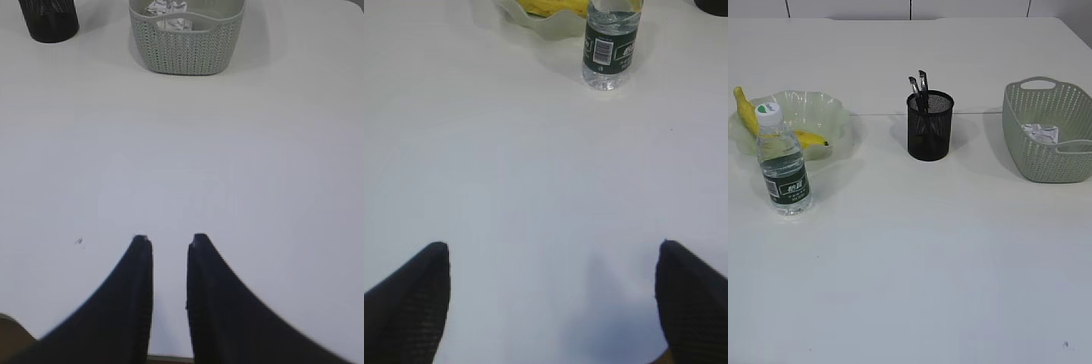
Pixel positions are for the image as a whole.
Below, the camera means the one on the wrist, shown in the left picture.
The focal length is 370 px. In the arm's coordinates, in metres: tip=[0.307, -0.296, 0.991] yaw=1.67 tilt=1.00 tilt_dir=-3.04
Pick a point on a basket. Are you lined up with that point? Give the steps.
Basket: pixel (188, 43)
Spot straight below the gripper: (167, 346)
Gap right in the picture ≈ 0.034 m
Gap up in the picture ≈ 0.347 m
Picture right, in the arm's axes = (cos(yaw), sin(yaw)) = (cos(1.67), sin(1.67)) = (-0.099, 0.995)
Picture up, in the arm's axes = (-sin(yaw), cos(yaw)) = (-0.995, -0.099)
Move = gap right · picture right + gap up · picture up = 0.034 · (-0.099, 0.995) + 0.347 · (-0.995, -0.099) = (-0.349, -0.001) m
New position = tip + move = (0.307, -0.296) + (-0.349, -0.001) = (-0.042, -0.297) m
Length of the move = √((-0.349)² + (-0.001)²) = 0.349 m
Lined up (within 0.02 m)? 0.349 ≥ 0.02, so no
